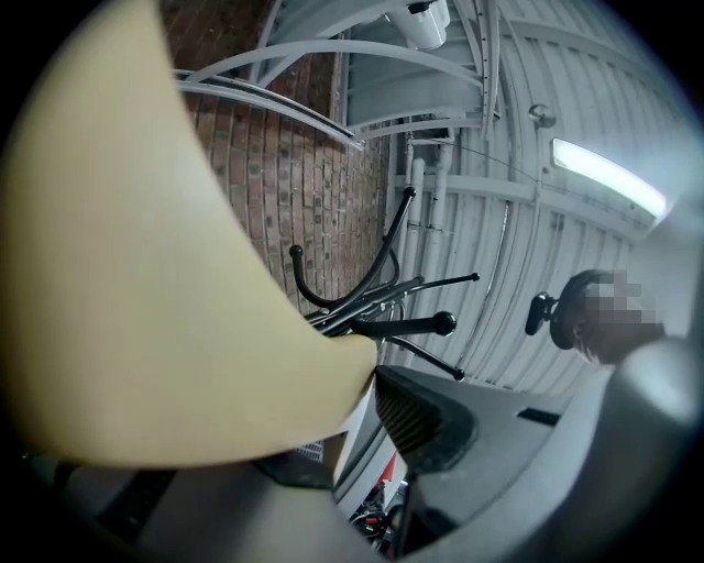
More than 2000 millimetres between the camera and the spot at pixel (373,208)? no
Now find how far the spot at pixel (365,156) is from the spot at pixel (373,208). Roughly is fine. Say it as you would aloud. three hundred fifty-four millimetres
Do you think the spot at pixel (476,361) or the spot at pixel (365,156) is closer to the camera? the spot at pixel (365,156)
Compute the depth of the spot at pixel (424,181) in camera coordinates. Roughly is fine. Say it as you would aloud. one thousand one hundred seventy-eight millimetres
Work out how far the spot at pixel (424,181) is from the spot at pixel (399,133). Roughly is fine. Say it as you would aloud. five hundred millimetres
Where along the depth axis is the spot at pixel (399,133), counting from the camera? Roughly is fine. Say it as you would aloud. one thousand one hundred nineteen millimetres
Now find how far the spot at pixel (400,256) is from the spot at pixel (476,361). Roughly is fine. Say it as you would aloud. one thousand four hundred seventy-three millimetres
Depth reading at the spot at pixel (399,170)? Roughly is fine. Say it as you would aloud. one thousand two hundred seventy-seven millimetres
